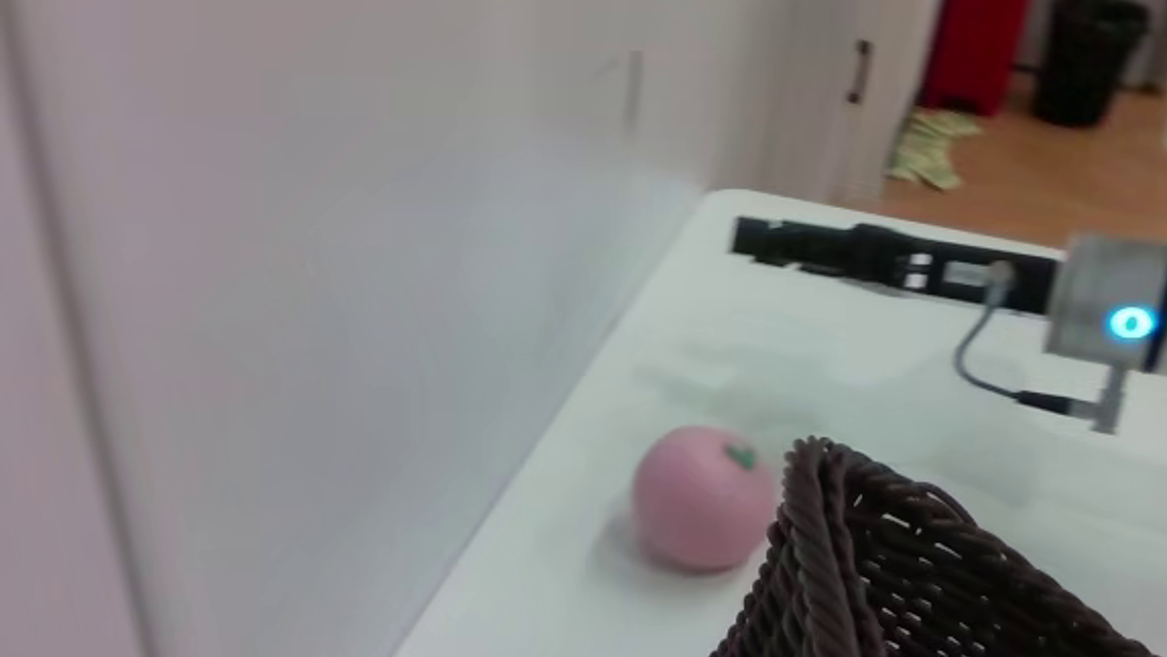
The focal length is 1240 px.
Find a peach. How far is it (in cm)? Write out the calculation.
Position in the image: (706, 501)
Edge pixels: (682, 570), (723, 429)
Apparent span = sqrt((723 - 682)**2 + (570 - 429)**2) = 147 px
Real span ~ 6.4 cm
Distance from the camera = focal length * real span / apparent span = 1240 * 6.4 / 147 = 54.0 cm
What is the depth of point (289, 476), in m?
0.370
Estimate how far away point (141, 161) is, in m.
0.268
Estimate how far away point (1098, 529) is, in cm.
59.9
